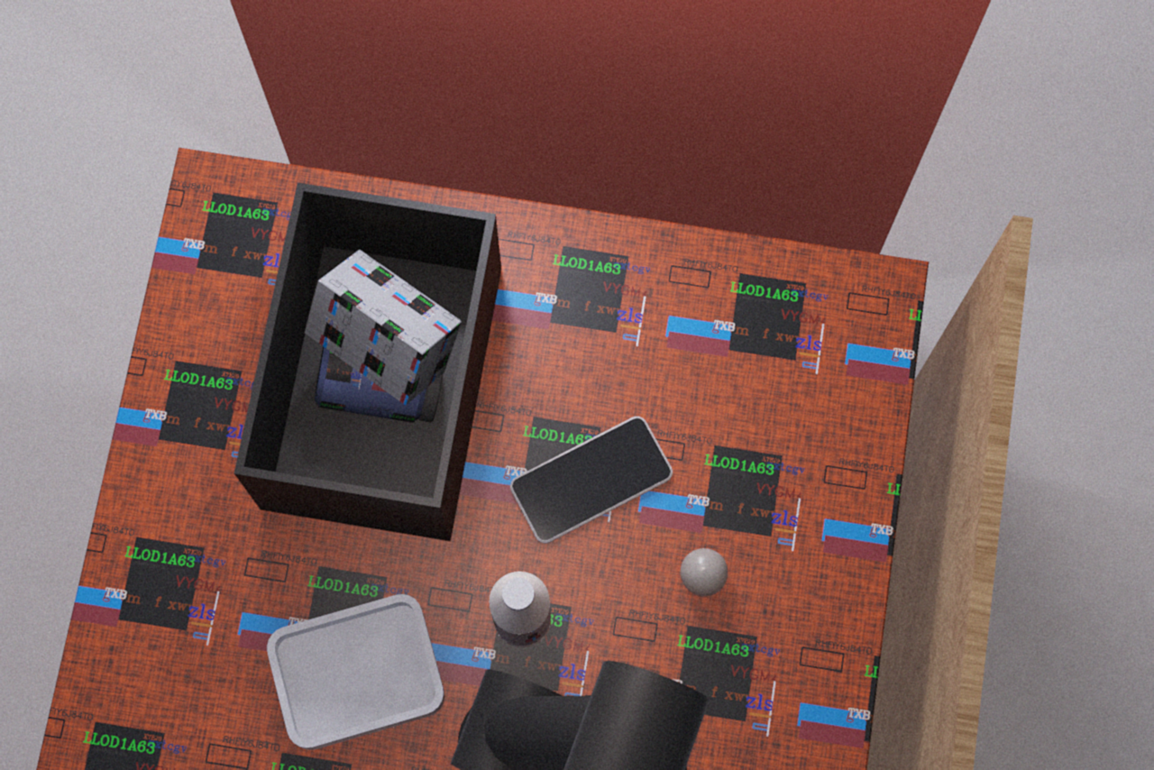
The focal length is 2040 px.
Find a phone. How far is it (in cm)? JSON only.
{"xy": [590, 480], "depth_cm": 210.5}
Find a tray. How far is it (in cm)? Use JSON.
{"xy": [355, 672], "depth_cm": 205.7}
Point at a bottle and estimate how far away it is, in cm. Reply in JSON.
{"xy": [520, 609], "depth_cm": 191.8}
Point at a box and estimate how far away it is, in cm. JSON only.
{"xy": [382, 326], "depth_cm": 196.9}
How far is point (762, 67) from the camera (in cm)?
232.2
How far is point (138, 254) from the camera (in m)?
3.011
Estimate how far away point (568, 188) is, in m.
2.798
